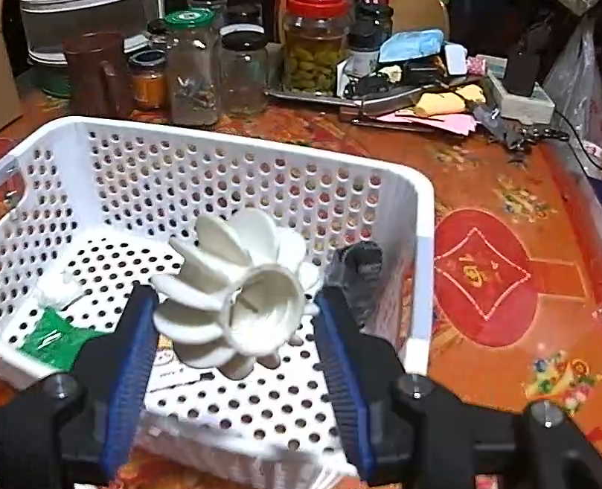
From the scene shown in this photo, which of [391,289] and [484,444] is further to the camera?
[391,289]

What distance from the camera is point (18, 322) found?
0.319m

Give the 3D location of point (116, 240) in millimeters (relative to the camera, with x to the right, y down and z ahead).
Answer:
(-169, -1, 398)

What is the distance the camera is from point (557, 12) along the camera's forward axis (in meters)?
0.734

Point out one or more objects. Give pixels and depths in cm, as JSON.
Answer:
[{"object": "cream ribbed soft ornament", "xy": [234, 298], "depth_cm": 10.7}]

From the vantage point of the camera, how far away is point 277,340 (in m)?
0.111

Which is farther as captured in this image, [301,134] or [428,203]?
[301,134]

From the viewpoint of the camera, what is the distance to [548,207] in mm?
487

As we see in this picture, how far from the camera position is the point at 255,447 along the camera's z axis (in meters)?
0.166

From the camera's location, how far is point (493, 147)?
1.883ft

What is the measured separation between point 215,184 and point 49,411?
11.52 inches

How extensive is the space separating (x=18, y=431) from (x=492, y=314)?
0.379 metres

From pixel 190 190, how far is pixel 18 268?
15.9 centimetres

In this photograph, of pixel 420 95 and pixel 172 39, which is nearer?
pixel 172 39

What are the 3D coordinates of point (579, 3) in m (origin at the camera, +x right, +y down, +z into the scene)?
(0.494, -0.377, 0.593)

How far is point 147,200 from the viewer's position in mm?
380

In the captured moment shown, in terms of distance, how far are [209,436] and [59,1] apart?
614 millimetres

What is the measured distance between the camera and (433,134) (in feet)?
1.933
